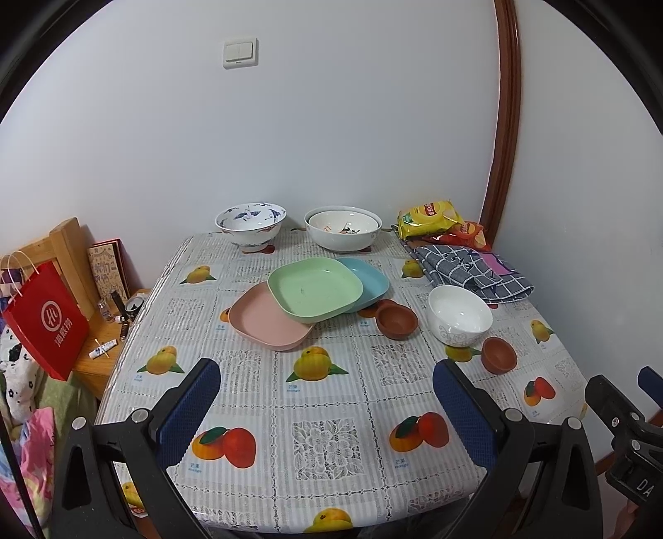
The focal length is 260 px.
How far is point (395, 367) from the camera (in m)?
0.360
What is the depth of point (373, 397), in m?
0.320
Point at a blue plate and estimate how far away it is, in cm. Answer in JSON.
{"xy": [376, 285], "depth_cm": 49.8}
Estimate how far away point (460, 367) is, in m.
0.357
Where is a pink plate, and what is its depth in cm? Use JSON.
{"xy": [256, 317], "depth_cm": 42.6}
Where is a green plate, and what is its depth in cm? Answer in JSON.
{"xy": [314, 290], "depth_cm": 44.3}
